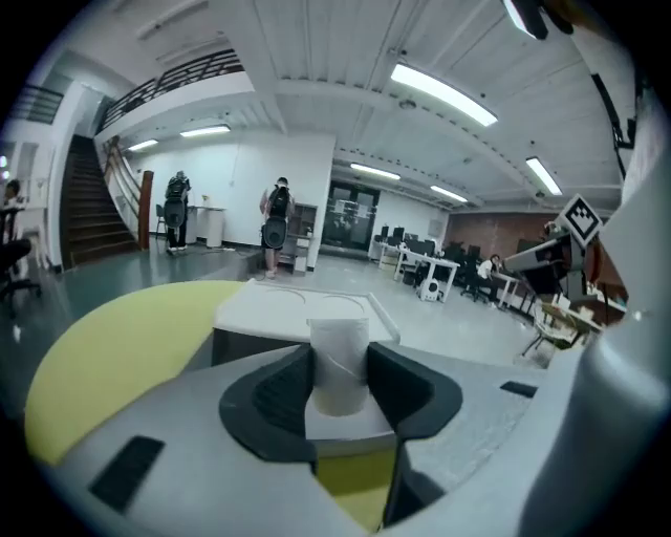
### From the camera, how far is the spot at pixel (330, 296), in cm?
It's about 29.5 cm away.

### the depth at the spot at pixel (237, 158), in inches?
About 101.4 in from the camera.

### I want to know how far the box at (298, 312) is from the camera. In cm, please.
About 22.9 cm.

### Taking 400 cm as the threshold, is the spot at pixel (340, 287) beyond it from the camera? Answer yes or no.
No

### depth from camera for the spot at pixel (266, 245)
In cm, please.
Depth: 226.9 cm.

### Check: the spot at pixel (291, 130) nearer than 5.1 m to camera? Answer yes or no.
Yes

